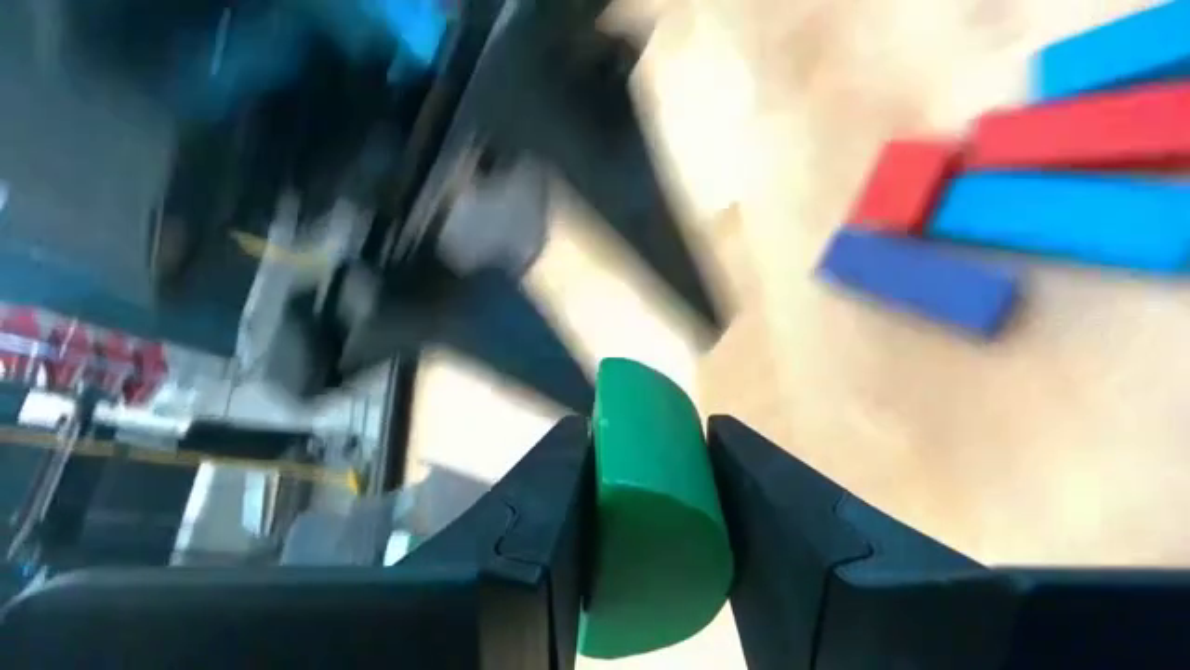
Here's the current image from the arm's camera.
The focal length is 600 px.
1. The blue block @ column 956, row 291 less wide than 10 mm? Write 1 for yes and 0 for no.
0
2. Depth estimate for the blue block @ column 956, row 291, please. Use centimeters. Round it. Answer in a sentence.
Along the camera's viewing axis, the blue block @ column 956, row 291 is 22 cm out.
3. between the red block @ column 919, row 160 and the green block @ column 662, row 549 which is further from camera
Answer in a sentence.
For the red block @ column 919, row 160 versus the green block @ column 662, row 549, the deeper object is the red block.
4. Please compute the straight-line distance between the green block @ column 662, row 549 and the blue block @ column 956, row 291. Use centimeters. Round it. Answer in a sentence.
From the green block @ column 662, row 549 to the blue block @ column 956, row 291 it is 19 cm.
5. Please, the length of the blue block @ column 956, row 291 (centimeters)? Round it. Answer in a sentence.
A ruler laid along the blue block @ column 956, row 291 would read about 8 cm.
